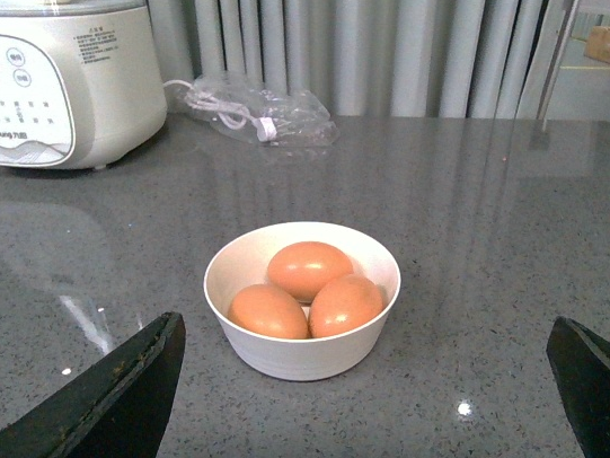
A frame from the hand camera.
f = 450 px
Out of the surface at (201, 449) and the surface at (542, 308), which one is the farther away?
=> surface at (542, 308)
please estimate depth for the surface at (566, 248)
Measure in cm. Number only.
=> 38.0
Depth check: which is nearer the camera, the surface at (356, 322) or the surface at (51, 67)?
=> surface at (356, 322)
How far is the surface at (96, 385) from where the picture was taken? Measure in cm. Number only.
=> 7.5
